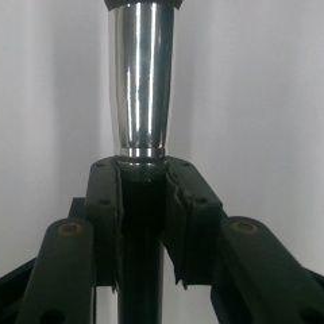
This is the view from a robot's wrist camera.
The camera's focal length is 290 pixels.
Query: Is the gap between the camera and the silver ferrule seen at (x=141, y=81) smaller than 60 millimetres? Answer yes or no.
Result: no
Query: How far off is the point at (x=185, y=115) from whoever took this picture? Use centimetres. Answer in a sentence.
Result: Along the camera's viewing axis, the point at (x=185, y=115) is 15.7 centimetres out.
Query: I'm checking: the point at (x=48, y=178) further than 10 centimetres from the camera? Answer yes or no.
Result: yes
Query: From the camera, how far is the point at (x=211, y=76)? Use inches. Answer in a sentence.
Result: From the viewpoint of this photo, the point at (x=211, y=76) is 6.2 inches away.
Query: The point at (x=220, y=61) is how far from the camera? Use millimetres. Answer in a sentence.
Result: The range from the camera to the point at (x=220, y=61) is 158 millimetres.
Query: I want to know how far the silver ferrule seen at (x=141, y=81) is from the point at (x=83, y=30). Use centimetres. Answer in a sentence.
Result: The distance of the silver ferrule seen at (x=141, y=81) from the point at (x=83, y=30) is about 8.3 centimetres.
